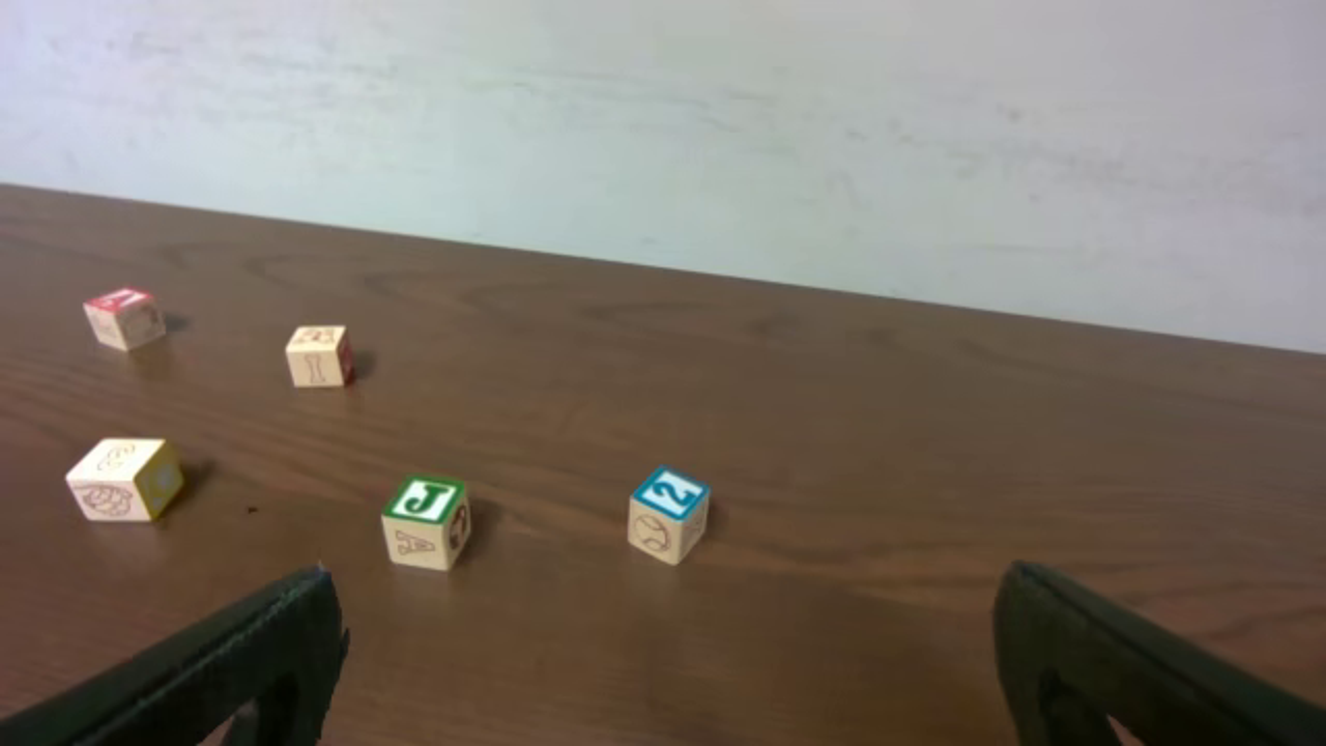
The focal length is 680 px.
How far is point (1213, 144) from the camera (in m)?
0.521
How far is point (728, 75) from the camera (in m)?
0.567
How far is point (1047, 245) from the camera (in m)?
0.579
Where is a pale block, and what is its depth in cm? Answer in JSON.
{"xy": [125, 477], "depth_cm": 31.3}
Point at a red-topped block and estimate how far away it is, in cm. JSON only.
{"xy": [125, 313], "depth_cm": 44.6}
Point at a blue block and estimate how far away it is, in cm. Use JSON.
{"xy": [670, 506], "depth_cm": 32.2}
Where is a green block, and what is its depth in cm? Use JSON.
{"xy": [427, 525], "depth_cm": 30.2}
